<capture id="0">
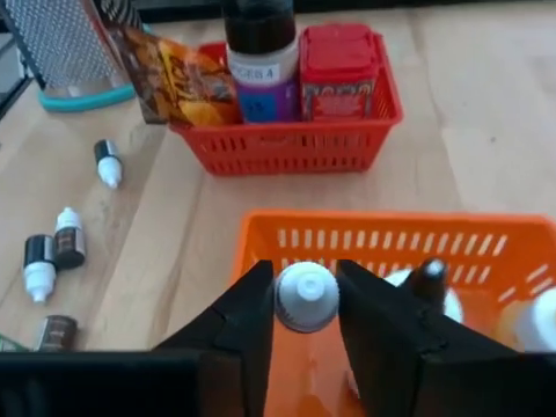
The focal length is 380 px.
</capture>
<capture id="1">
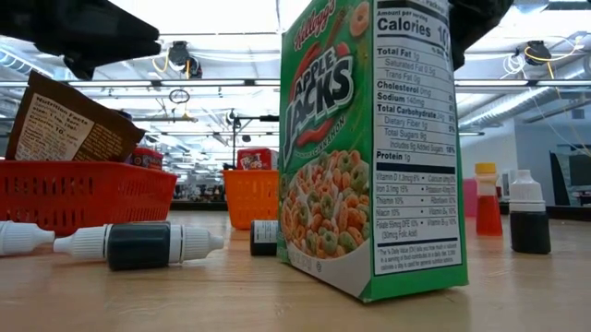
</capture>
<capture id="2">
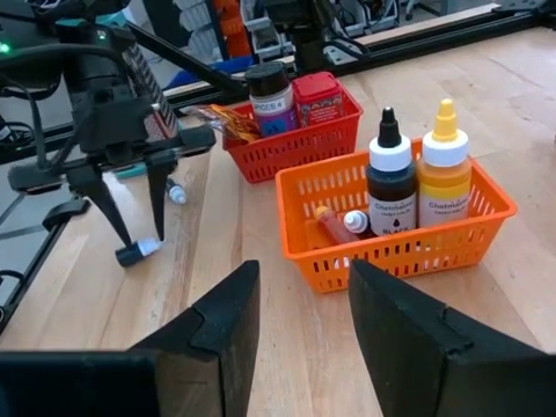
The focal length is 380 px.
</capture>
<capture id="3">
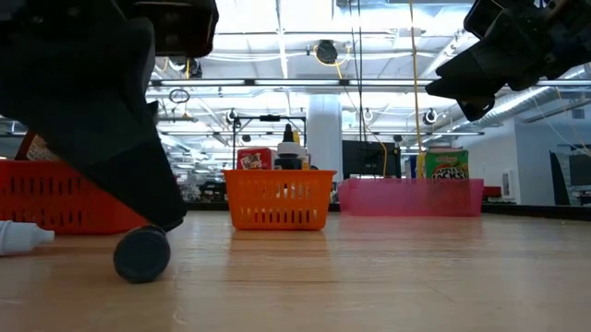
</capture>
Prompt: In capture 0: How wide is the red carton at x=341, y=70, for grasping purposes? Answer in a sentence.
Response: The true width of the red carton at x=341, y=70 is 4.8cm.

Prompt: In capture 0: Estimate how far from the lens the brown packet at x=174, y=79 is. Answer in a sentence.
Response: Relative to the camera, the brown packet at x=174, y=79 sits at a depth of 25.3cm.

